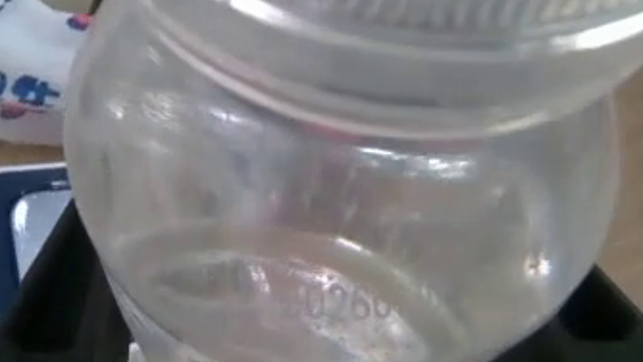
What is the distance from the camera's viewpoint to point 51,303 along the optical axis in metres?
0.085

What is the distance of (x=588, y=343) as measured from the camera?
0.273ft

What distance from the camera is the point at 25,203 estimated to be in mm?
251

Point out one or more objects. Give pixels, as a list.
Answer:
- bottle [353,228]

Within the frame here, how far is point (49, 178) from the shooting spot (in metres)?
0.262
